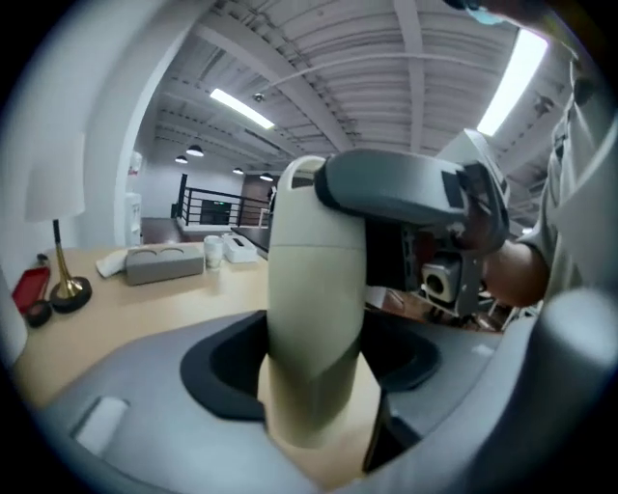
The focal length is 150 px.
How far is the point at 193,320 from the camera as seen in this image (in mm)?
254

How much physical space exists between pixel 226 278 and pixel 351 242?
1.694ft

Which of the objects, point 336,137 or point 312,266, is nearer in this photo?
point 312,266

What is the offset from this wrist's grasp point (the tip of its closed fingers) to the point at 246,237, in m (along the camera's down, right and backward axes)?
(-0.082, -0.475, -0.908)

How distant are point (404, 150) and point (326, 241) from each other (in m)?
3.769

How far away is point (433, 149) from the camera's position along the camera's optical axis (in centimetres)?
198.4

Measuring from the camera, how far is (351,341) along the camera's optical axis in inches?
2.81

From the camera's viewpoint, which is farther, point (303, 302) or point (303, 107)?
point (303, 107)

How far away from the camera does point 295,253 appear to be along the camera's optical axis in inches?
2.73

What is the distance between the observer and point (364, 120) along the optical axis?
6.768 feet

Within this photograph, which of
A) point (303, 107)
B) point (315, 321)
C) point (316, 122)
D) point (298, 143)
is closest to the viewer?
point (315, 321)

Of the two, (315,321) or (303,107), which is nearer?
(315,321)

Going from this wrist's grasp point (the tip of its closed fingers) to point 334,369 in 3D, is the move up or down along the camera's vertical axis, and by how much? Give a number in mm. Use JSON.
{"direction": "down", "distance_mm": 20}

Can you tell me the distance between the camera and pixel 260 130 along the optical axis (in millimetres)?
2843

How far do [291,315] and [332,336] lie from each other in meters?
0.024

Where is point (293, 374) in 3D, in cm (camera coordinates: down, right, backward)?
(8.0, -1.0, -6.8)

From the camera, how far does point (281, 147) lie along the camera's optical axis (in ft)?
11.381

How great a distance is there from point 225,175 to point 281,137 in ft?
9.097

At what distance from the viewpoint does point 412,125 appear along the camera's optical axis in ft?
4.830

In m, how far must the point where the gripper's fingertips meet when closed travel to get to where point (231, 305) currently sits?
0.349

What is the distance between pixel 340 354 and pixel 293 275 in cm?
5.3

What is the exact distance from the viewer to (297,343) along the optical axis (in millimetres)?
68

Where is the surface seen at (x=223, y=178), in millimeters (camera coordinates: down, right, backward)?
(-2384, -3223, -4688)

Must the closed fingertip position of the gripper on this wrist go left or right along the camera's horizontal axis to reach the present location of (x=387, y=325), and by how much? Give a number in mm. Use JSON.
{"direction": "right", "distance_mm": 32}

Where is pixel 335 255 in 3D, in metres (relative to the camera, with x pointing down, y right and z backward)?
(0.006, 0.012, -0.068)

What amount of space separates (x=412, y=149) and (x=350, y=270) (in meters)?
3.128

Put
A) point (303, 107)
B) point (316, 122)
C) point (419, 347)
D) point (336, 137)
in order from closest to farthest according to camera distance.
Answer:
point (419, 347)
point (303, 107)
point (316, 122)
point (336, 137)
